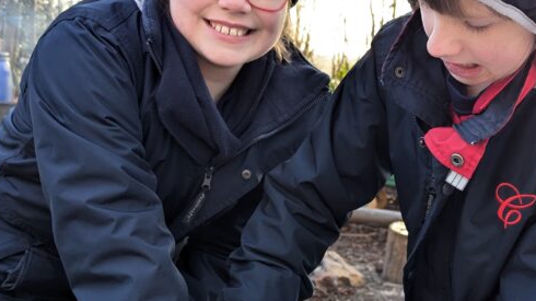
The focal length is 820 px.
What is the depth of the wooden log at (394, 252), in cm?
517.2
